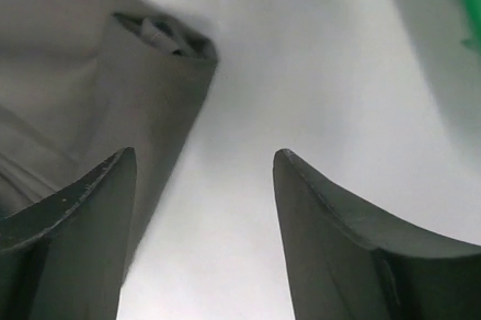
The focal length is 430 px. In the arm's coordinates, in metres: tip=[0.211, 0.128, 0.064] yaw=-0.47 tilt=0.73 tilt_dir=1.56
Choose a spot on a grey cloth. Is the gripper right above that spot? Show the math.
Grey cloth: at (1, 78)
Going straight down, the gripper lands at: (245, 124)
Offset right in the picture ≈ -0.133 m
Offset up in the picture ≈ 0.015 m
Picture right, in the arm's axes = (cos(yaw), sin(yaw)) = (cos(-0.47), sin(-0.47)) = (0.892, -0.453)
Picture up, in the arm's axes = (-sin(yaw), cos(yaw)) = (0.453, 0.892)
Move = offset right × picture right + offset up × picture up = -0.133 × (0.892, -0.453) + 0.015 × (0.453, 0.892) = (-0.112, 0.074) m
New position = tip + move = (0.211, 0.128) + (-0.112, 0.074) = (0.099, 0.202) m
Length of the move = √((-0.112)² + 0.074²) = 0.134 m
Lined up (within 0.02 m)? 0.134 ≥ 0.02, so no
